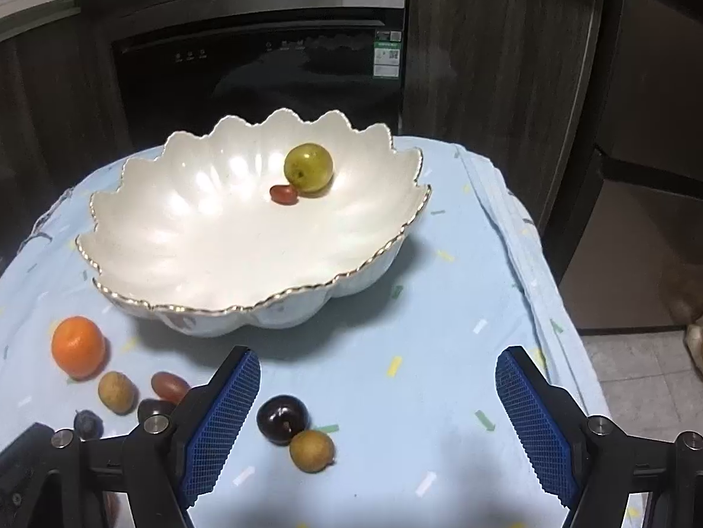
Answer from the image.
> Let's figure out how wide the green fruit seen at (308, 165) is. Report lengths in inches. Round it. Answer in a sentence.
That'd be about 2 inches.
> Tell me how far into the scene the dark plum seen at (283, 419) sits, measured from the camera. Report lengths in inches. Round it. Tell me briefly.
7 inches from the camera.
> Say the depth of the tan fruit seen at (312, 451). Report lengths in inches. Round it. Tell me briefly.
About 6 inches.
